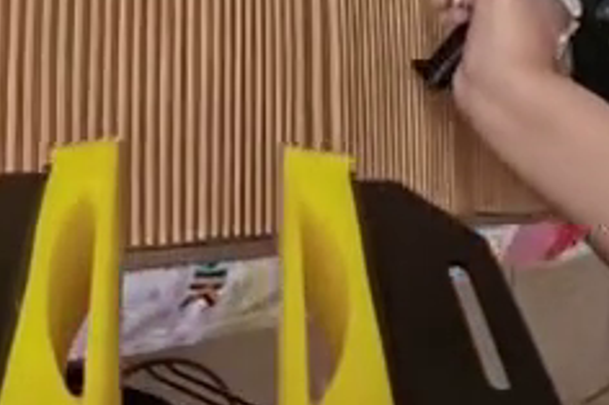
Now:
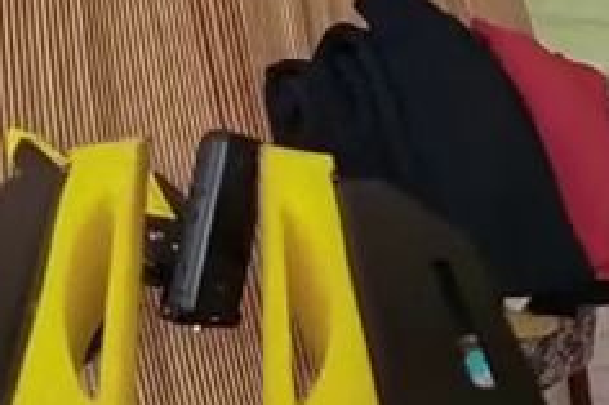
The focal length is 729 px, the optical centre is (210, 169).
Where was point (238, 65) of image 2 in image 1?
out of view
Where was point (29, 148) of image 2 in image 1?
out of view
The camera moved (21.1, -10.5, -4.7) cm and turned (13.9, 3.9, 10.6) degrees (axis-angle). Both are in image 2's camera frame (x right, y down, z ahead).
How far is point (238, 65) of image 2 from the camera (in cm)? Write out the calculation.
Match in image 1: out of view, so can't triangulate
Estimated depth ≈ 82.1 cm
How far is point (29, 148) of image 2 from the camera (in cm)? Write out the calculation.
Match in image 1: out of view, so can't triangulate
Estimated depth ≈ 55.6 cm
